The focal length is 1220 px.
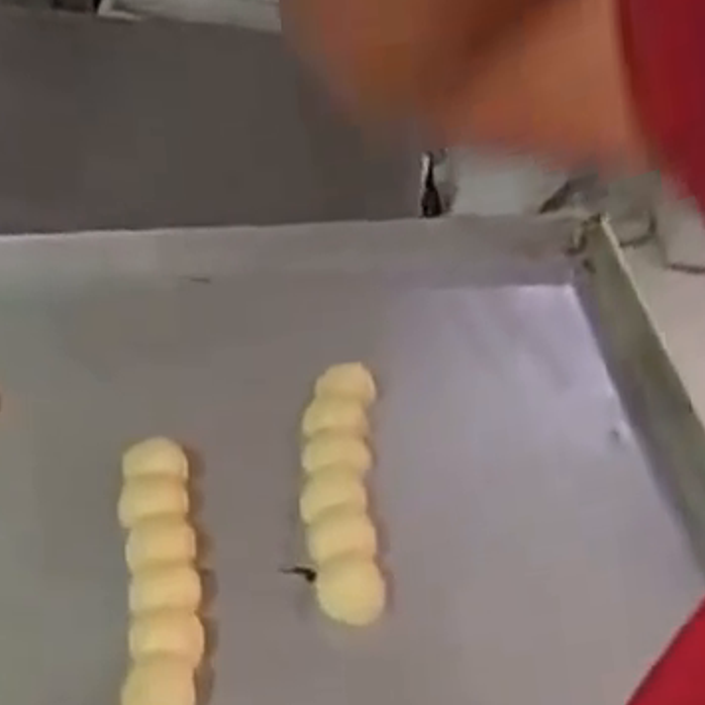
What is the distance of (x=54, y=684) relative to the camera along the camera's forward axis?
1.938 feet

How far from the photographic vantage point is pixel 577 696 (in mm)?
620

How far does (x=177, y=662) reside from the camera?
0.595 m

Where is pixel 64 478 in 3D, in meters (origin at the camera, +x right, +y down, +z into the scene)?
(-0.167, 0.073, 0.695)

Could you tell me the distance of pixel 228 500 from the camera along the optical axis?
0.691 metres

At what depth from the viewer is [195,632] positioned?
61.1cm

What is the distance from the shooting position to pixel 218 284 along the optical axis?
860mm

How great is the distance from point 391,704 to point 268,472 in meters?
0.162

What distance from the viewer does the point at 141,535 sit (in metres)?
0.647

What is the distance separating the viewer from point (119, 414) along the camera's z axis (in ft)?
2.371

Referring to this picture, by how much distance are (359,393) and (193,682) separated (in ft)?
0.713

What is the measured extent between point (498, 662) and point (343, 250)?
1.119 ft

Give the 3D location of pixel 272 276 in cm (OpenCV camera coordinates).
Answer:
(-5.7, -5.2, 86.3)

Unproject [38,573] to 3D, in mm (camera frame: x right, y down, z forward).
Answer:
(-172, 121, 653)

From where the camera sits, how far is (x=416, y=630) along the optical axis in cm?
64.3
